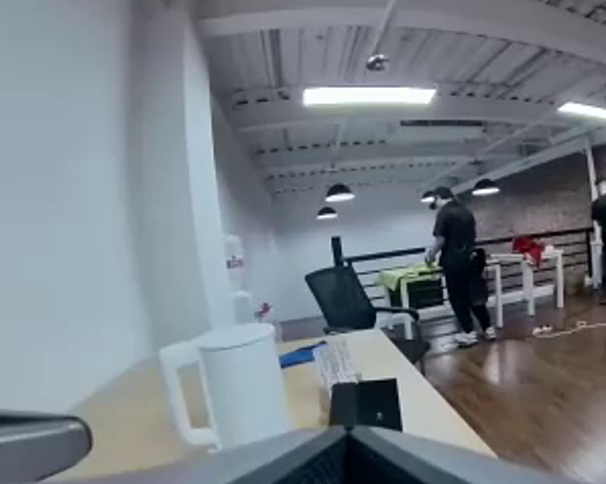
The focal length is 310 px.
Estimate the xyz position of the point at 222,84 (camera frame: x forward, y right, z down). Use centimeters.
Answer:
(307.9, -86.2, -164.5)

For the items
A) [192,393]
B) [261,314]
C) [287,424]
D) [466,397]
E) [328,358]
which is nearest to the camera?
[287,424]

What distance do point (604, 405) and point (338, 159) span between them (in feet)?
15.793

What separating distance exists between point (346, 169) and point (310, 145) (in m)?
0.759

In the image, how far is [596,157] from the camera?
3536mm

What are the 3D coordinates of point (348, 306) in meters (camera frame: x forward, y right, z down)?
(1.851, 0.280, 0.397)

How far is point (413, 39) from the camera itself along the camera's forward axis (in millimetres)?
2508

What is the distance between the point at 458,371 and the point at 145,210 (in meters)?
2.389

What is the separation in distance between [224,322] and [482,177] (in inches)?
212.13

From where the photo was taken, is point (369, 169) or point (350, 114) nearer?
point (350, 114)

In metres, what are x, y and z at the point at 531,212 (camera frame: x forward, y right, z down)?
(4.628, 4.090, -0.635)

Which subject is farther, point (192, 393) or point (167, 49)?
point (167, 49)

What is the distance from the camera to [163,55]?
4.891 feet

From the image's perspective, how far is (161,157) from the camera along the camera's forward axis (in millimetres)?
1468

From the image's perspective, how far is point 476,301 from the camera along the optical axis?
261.2 cm

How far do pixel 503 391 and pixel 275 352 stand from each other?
193.1cm

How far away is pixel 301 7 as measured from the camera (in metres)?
1.716

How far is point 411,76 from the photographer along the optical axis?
318.3 cm

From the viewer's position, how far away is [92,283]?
3.332 ft

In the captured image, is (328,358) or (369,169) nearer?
(328,358)

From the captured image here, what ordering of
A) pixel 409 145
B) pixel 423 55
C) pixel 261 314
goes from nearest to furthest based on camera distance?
pixel 423 55
pixel 261 314
pixel 409 145

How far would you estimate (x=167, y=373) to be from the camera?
1.385 ft

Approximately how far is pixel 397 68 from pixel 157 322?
3.234 meters
